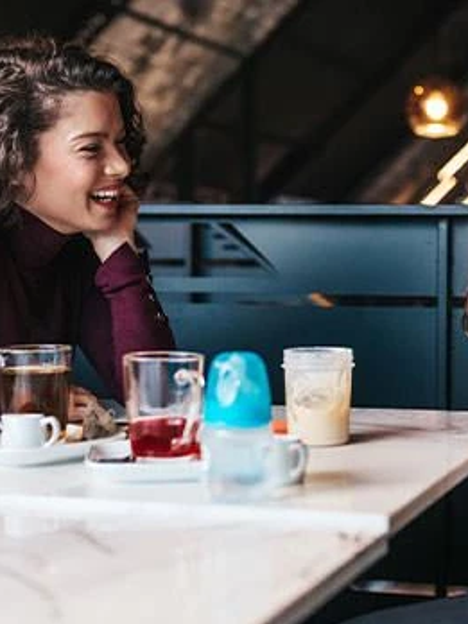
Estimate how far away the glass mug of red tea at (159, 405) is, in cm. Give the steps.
Edge pixels: (163, 351), (163, 459)
Real span ≈ 12.6 cm
Span in pixels = 459 - 351 = 108 px
Focal length ≈ 1250 px
Depth = focal length · real span / span in pixels = 1250 · 12.6 / 108 = 145.8 cm
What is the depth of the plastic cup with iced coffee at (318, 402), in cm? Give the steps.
Edge pixels: (318, 346), (318, 447)
Real span ≈ 13.5 cm
Span in pixels = 447 - 346 = 101 px
Depth = focal length · real span / span in pixels = 1250 · 13.5 / 101 = 167.1 cm
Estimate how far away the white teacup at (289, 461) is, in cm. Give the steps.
Edge pixels: (287, 435), (287, 487)
Real span ≈ 5.4 cm
Span in pixels = 487 - 435 = 52 px
Depth = focal length · real span / span in pixels = 1250 · 5.4 / 52 = 129.8 cm
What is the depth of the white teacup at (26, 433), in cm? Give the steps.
Edge pixels: (0, 431), (62, 431)
Real span ≈ 7.8 cm
Span in pixels = 62 - 0 = 62 px
Depth = focal length · real span / span in pixels = 1250 · 7.8 / 62 = 157.3 cm
